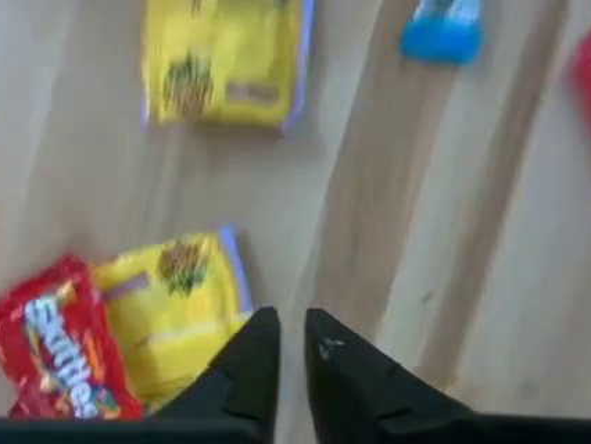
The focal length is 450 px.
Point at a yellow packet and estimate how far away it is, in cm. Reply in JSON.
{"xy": [225, 46], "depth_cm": 18.6}
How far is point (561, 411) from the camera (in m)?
0.224
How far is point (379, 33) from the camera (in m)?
0.208
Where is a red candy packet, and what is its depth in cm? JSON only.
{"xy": [43, 332], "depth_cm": 19.4}
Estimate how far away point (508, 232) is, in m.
0.217
